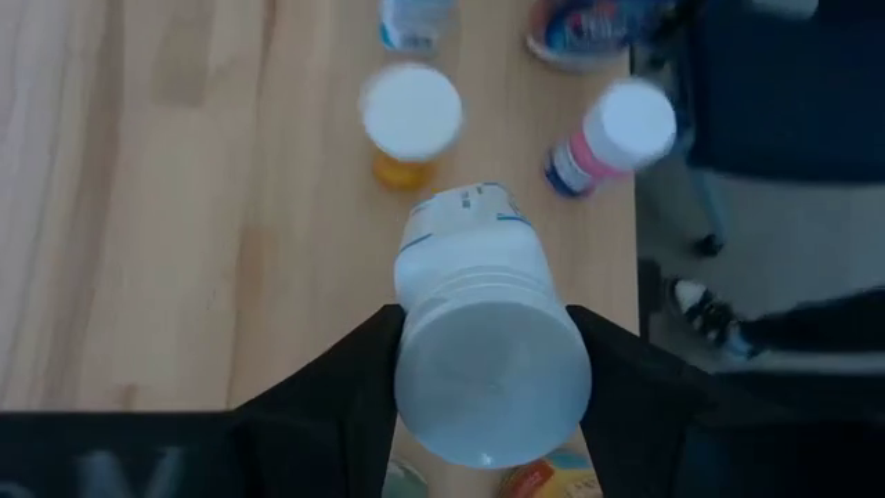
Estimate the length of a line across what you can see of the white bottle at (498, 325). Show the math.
True size ≈ 3.3 cm
Endpoints: (403, 325), (575, 325)
Size in the image = 575 − 403 = 172 px
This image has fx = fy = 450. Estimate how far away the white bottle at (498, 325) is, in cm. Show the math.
Distance = focal length × true size ÷ size in the image = 450 × 3.3 ÷ 172 = 8.6 cm
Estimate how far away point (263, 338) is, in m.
0.381
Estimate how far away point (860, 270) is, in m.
1.363
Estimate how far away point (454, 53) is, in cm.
28.7
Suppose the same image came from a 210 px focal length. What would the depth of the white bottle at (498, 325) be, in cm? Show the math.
Distance = focal length × true size ÷ size in the image = 210 × 3.3 ÷ 172 = 4.0 cm
